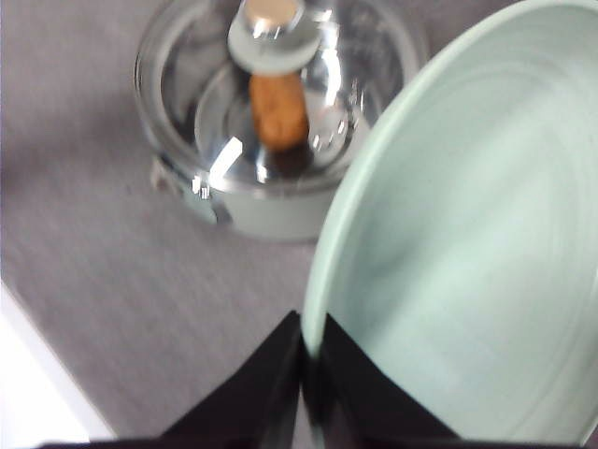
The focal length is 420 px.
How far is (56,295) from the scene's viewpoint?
425mm

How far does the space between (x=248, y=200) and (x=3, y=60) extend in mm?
425

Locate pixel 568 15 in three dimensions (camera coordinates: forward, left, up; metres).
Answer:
(0.127, -0.079, 0.063)

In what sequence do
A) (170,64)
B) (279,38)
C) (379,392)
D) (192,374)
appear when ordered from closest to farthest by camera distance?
(379,392) < (279,38) < (170,64) < (192,374)

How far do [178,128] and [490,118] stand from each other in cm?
28.4

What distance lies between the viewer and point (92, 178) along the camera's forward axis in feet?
1.53

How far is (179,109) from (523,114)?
308mm

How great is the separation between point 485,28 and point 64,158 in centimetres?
48.3

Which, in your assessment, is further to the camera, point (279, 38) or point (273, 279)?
point (273, 279)

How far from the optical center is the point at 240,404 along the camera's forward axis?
75mm

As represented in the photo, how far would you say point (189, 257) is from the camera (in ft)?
1.43

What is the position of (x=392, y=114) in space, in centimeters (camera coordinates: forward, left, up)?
(9.6, -1.9, 2.5)

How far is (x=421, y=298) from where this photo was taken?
0.520 feet

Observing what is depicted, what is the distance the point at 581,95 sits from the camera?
159 millimetres

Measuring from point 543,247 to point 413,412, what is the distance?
0.453 feet

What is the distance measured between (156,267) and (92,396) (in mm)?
129

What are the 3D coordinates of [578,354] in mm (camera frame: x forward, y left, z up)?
(201, -129, -62)

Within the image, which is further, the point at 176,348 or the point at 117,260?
the point at 117,260

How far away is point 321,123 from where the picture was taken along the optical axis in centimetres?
45.0

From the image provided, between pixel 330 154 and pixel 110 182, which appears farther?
pixel 110 182

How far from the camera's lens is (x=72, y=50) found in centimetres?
52.0

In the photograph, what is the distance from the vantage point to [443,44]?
509mm

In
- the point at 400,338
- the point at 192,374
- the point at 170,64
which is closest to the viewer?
the point at 400,338
